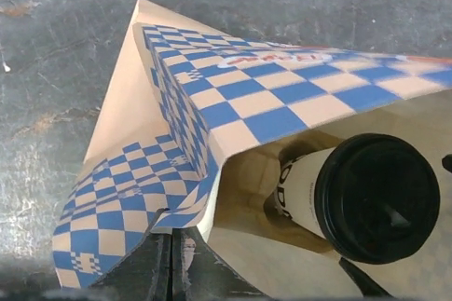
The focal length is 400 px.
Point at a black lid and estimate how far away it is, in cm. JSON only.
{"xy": [376, 190], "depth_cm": 26.5}
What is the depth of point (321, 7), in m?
0.403
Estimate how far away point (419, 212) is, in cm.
26.5
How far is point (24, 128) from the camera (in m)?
0.358
